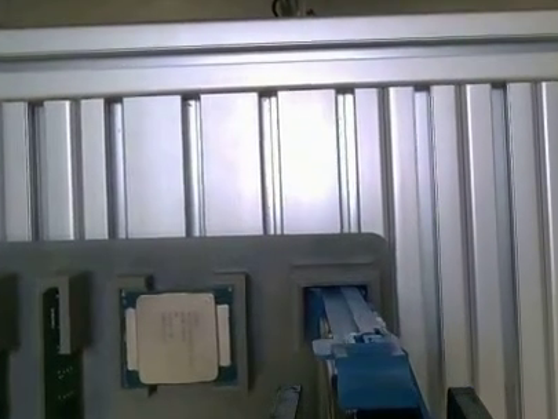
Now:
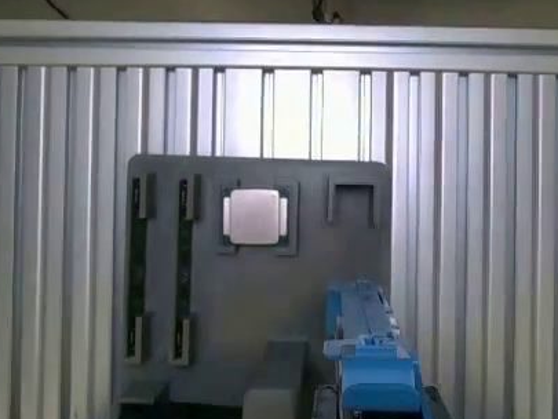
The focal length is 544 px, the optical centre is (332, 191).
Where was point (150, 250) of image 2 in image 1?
[15, 397]
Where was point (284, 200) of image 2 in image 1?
[224, 309]
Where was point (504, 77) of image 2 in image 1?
out of view
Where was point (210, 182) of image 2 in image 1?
[105, 283]
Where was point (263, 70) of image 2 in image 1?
[184, 97]
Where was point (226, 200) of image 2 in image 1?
[130, 314]
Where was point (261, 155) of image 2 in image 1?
[186, 231]
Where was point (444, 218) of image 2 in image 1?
[482, 315]
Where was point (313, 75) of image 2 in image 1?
[263, 98]
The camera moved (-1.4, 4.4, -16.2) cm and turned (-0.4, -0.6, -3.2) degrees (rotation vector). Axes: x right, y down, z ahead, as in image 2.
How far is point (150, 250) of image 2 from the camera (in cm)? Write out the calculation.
Same point in image 1: (15, 397)
Lens distortion: small
Without the rotation = (15, 397) rotated by (0.4, 0.6, 3.2) degrees = (13, 374)
Parallax in x = 13 - 150 = -137 px
Pixels from centre = 13 - 332 = -319 px
Depth = (focal length · move right - pixels from centre · move ahead) / parallax = (544 · (-1.4) - (-319) · (-16.2)) / (-137) = (-761.6 - 5167.8) / (-137) = -5929.4 / (-137) = 43.3 cm
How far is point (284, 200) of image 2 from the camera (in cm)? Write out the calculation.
Same point in image 1: (224, 309)
Lens distortion: small
Without the rotation = (224, 309) rotated by (0.4, 0.6, 3.2) degrees = (224, 299)
Parallax in y = 299 - 200 = 99 px
Pixels from centre = 299 - 191 = 108 px
Depth = (focal length · move down - pixels from centre · move ahead) / parallax = (544 · 4.4 - 108 · (-16.2)) / 99 = (2393.6 - (-1749.6)) / 99 = 4143.2 / 99 = 41.9 cm
